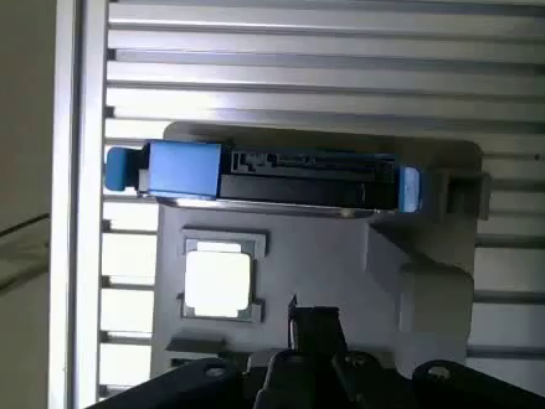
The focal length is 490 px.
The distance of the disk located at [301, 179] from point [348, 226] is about 16 cm.
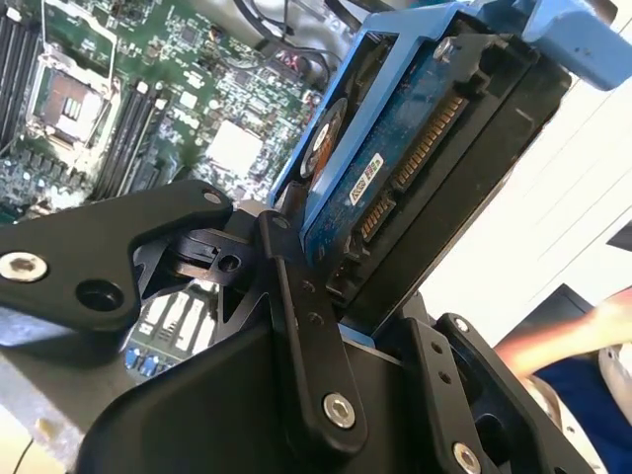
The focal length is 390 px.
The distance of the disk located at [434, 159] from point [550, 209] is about 46 cm.
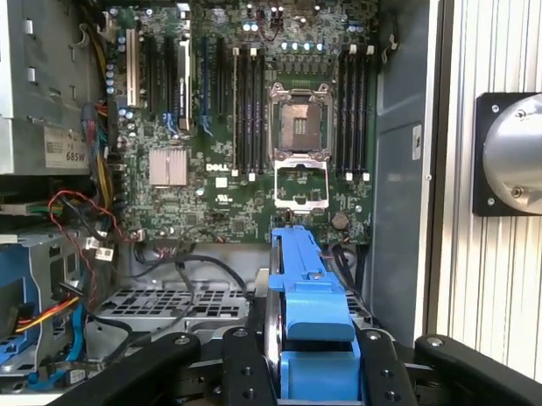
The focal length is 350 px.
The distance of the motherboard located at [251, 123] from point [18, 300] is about 33 cm.
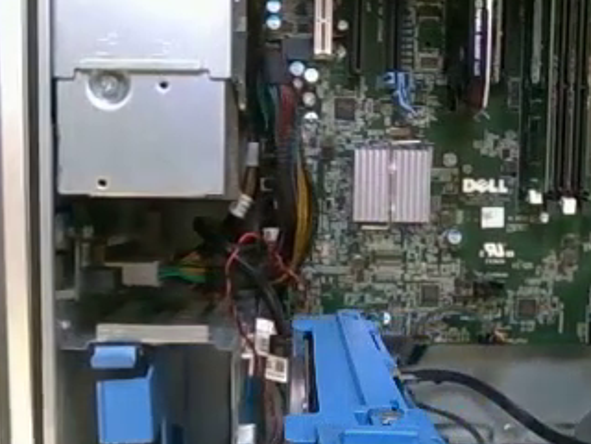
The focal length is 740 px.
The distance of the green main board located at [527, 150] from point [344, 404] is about 34 cm.
